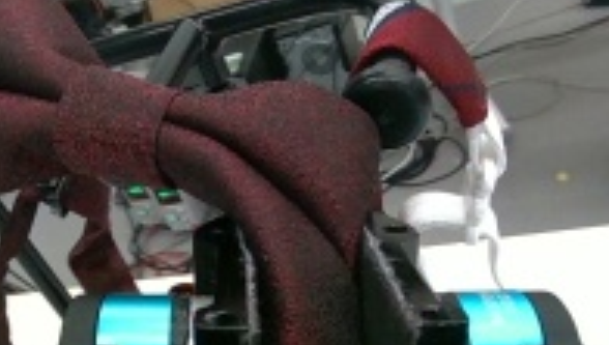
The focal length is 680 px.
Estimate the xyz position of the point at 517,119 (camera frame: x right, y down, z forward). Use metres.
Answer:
(0.483, -0.116, 1.639)

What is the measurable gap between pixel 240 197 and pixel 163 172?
12 mm

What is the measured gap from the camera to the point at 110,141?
0.092m

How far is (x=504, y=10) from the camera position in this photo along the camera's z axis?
7.074 feet

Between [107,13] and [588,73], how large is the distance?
6.909 feet

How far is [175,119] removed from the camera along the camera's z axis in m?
0.092

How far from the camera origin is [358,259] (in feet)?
0.305

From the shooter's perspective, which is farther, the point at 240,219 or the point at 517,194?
the point at 517,194

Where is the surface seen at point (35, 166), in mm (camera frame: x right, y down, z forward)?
(-40, -1, 97)

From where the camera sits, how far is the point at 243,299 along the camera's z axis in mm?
83

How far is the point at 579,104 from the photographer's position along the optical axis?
5.289ft

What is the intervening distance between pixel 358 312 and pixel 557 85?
1.732 metres

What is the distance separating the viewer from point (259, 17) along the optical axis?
0.506 ft

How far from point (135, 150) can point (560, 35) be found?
1.972 metres

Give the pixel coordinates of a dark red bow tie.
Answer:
(41, 107)

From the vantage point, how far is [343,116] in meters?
0.097

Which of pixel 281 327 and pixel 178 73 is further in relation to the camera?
pixel 178 73
